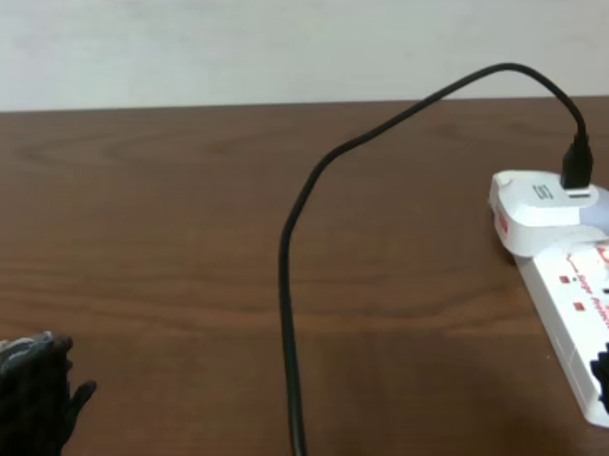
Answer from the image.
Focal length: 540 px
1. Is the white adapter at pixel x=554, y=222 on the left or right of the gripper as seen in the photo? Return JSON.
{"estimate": "right"}
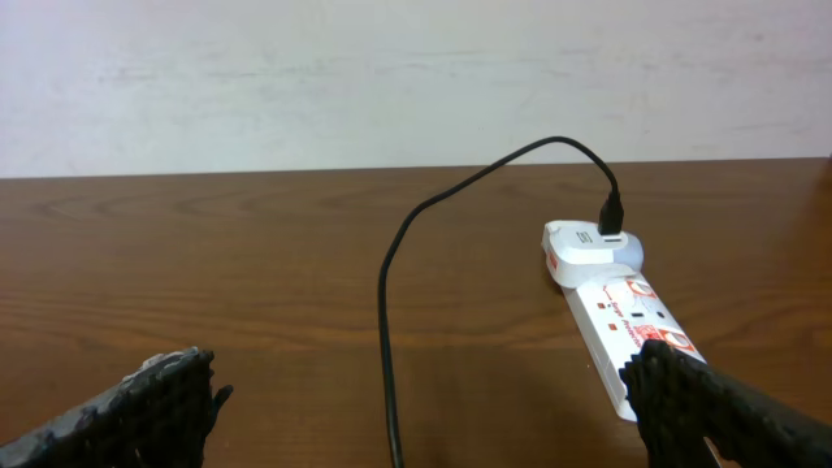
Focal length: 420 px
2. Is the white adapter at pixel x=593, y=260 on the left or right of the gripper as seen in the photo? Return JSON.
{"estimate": "right"}
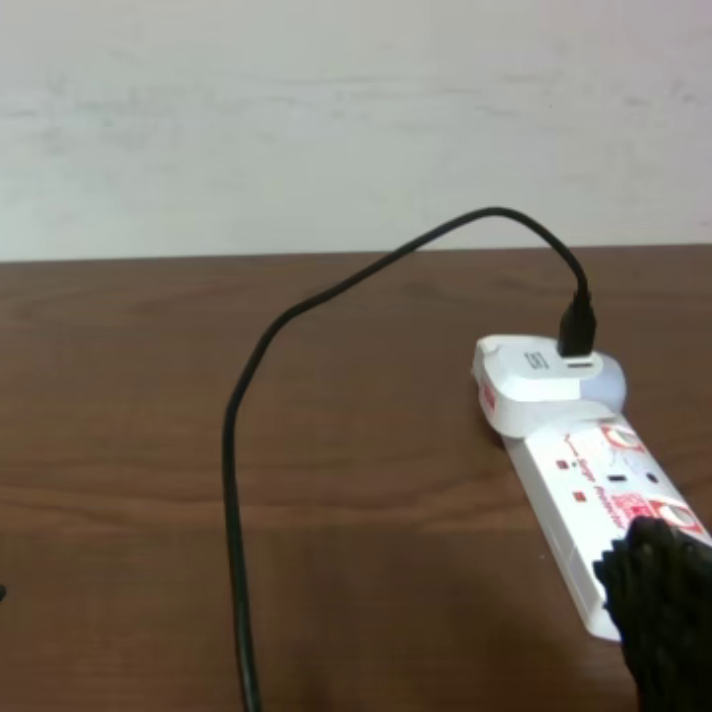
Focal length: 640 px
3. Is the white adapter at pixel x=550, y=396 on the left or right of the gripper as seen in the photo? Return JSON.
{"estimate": "right"}
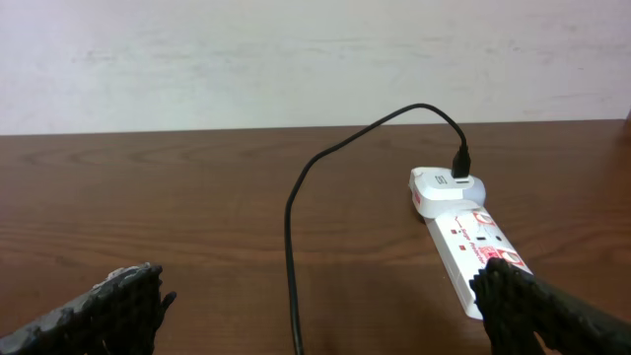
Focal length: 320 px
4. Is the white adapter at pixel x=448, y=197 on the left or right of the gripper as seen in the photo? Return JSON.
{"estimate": "right"}
